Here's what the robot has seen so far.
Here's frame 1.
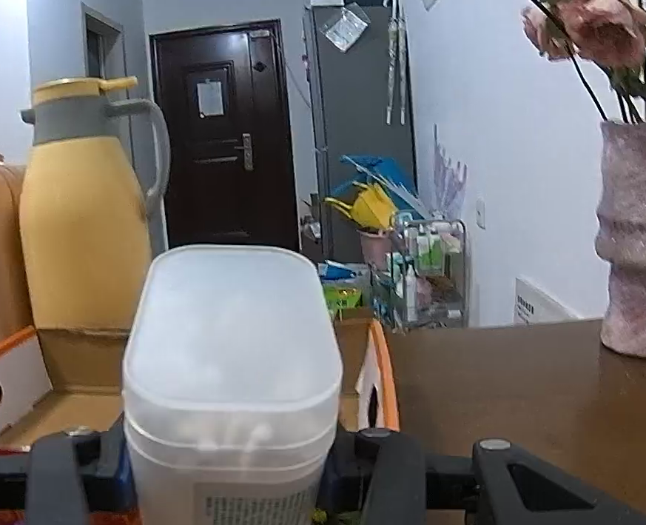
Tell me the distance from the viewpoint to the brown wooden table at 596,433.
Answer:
About 0.4 metres.
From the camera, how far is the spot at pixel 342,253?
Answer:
It's roughly 3.1 metres from the lens.
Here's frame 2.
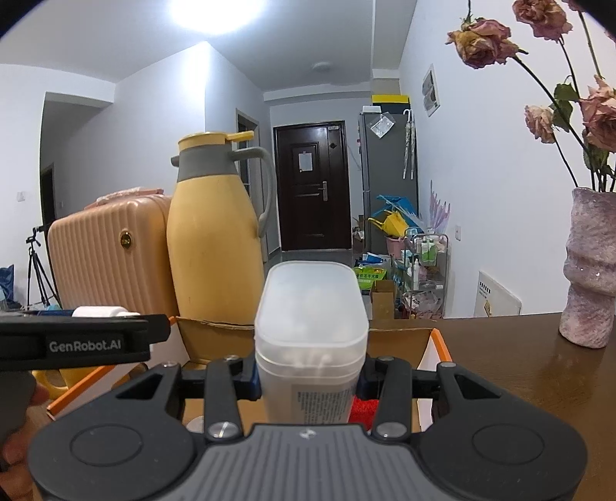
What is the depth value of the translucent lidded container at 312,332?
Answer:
About 0.1 metres.
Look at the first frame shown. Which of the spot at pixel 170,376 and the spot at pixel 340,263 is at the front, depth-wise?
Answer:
Closer: the spot at pixel 170,376
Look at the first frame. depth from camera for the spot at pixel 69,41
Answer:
Maybe 2.9 metres.
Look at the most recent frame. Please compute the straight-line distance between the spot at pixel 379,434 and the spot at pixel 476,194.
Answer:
Around 1.5 metres, point to point.
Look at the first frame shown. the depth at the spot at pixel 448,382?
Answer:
About 0.5 metres.
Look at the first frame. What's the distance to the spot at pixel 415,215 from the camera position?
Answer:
About 2.4 metres from the camera.
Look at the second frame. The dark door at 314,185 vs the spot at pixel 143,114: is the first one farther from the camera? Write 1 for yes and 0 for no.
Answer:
1
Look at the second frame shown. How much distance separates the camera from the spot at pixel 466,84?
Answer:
1.0 metres or so.
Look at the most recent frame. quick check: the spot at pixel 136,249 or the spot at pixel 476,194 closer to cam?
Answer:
Closer: the spot at pixel 136,249
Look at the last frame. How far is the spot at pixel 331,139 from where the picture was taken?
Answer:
4.1 metres or so.
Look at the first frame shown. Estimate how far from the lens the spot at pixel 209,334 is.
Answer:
I'd estimate 0.1 metres.
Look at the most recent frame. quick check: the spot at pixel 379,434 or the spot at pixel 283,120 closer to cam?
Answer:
The closer one is the spot at pixel 379,434.
